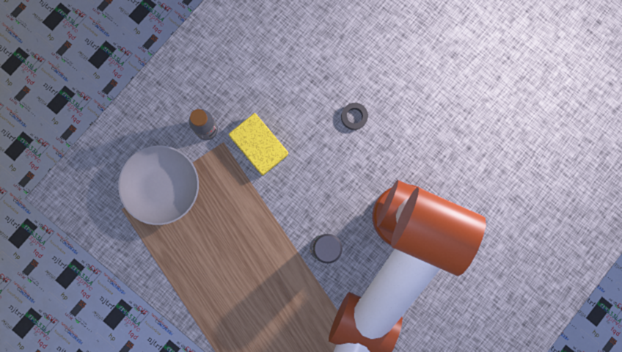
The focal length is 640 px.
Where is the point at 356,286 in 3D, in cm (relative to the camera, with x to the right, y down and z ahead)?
(8.9, 21.8, 125.5)

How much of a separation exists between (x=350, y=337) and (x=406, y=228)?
31.7cm

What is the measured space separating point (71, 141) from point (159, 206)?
3.605ft

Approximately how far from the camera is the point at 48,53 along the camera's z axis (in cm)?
222.4

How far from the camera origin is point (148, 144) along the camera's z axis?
126.6 centimetres

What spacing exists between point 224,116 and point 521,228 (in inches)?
25.07

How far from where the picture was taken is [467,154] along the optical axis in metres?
1.293

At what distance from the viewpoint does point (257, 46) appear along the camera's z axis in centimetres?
129.7

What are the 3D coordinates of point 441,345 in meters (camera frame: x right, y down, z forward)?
(0.256, 0.333, 1.250)

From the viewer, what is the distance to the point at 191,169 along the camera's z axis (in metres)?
1.238

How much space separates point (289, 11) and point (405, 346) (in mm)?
713

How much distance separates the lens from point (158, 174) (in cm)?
125.6

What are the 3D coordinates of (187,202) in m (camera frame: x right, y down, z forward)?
(-0.240, 0.052, 1.238)

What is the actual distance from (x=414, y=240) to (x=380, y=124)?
45.0 centimetres

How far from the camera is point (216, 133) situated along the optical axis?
126.6 cm

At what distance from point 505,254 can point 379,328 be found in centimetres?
35.1

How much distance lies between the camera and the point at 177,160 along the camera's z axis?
4.098ft

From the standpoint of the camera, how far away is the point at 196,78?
1.284 metres
